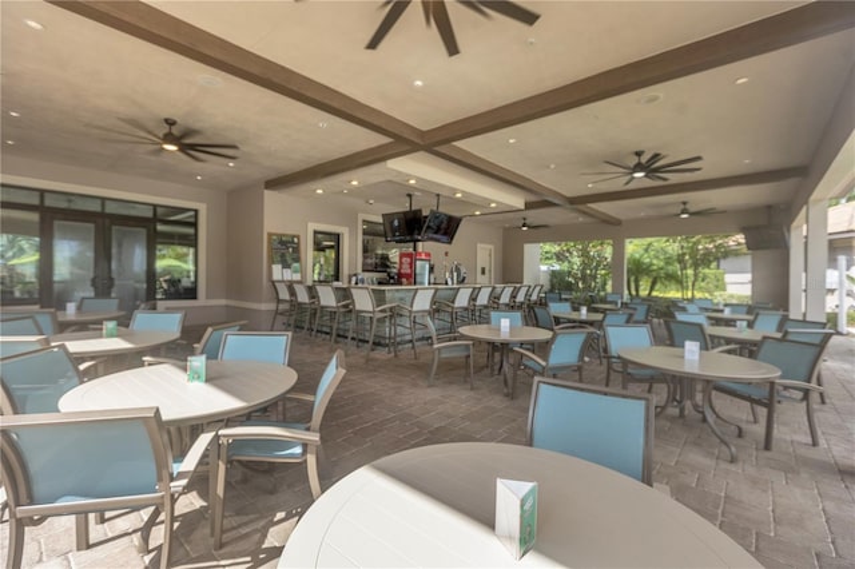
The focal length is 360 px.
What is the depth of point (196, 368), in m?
1.98
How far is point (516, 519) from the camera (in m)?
0.83
